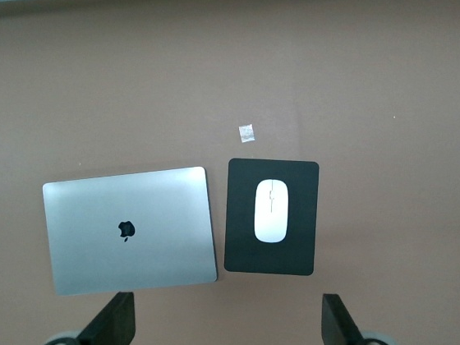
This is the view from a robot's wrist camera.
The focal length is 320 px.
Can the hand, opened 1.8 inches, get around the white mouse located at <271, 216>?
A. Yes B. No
B.
